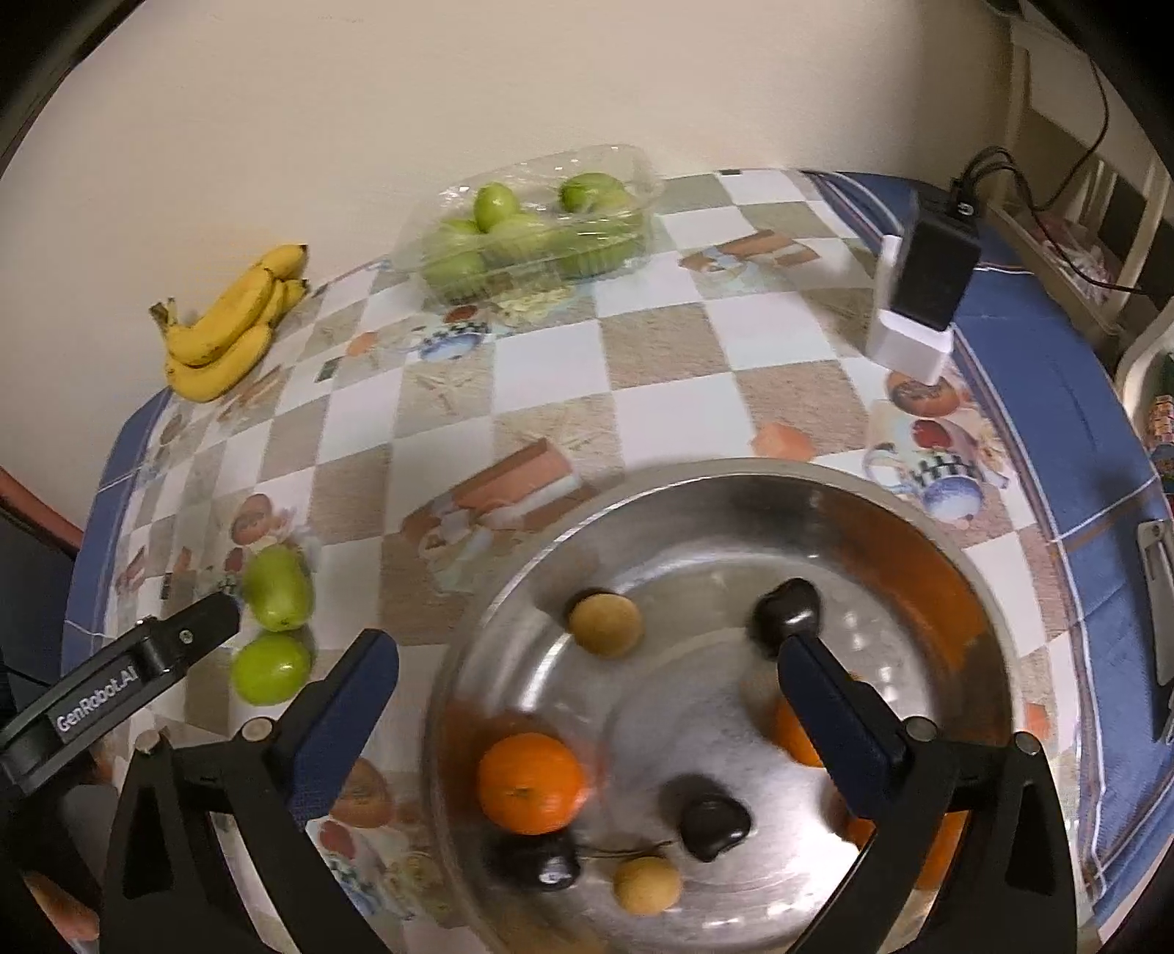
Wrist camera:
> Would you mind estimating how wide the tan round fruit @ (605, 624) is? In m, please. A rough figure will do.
0.03m.
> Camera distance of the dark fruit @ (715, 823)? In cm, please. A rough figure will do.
12cm.
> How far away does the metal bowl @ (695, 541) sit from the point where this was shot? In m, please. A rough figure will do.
0.18m.
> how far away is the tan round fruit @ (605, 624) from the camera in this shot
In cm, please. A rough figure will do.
17cm.
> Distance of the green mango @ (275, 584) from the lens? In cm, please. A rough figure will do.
19cm.
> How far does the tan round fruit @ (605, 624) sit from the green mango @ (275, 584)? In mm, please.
173mm.
